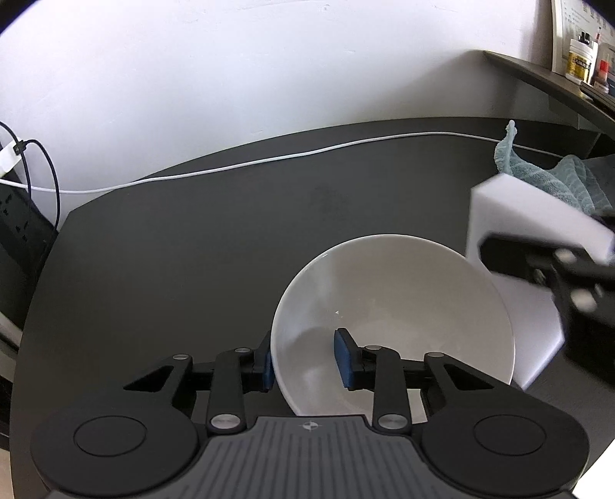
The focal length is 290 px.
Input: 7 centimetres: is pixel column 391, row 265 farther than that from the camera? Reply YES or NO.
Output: YES.
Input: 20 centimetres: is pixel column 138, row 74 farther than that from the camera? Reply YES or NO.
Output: YES.
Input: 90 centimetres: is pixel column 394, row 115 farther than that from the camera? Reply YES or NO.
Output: NO.
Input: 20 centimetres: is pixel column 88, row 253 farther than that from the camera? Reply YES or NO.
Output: YES.
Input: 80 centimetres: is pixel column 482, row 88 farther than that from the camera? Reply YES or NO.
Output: NO.
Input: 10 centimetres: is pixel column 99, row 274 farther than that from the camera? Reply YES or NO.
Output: YES.
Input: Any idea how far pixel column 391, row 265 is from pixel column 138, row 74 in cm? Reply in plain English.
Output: Straight-line distance, pixel column 391, row 265 to pixel column 138, row 74: 44.9 centimetres.
